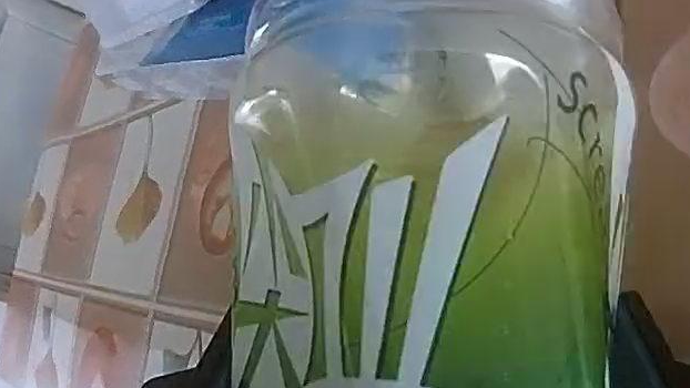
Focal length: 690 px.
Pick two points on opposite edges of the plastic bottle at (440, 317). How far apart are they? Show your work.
Actual span ≈ 5.7 cm
Opposite edges: (233, 317), (614, 317)
Span in the image = 614 − 233 = 381 px
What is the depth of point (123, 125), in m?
0.36
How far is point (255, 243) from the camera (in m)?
0.10
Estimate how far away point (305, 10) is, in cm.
10.4
